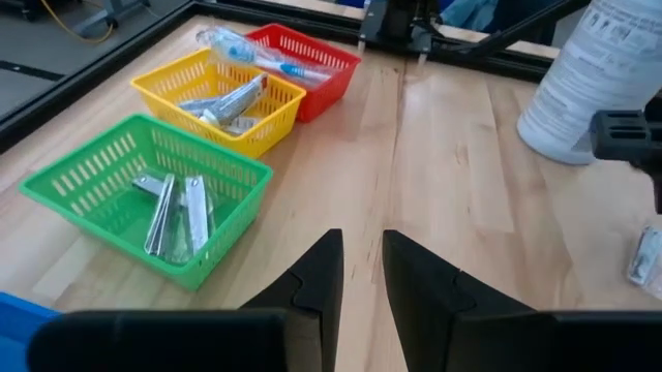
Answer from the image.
Operator: If the robot picked up the green basket @ (81, 186), which way would it have to carry it in the image to reach the yellow basket @ (197, 78), down or up?
(A) down
(B) up
Robot: (B) up
Operator: Would the yellow basket @ (197, 78) need to move right to be level horizontally with the gripper, the gripper staying put?
(A) No
(B) Yes
Robot: (B) Yes
Operator: The green basket @ (81, 186) is the target. Which way does the yellow basket @ (197, 78) have to move in the image to reach it, right or left?
(A) left
(B) right
Robot: (A) left
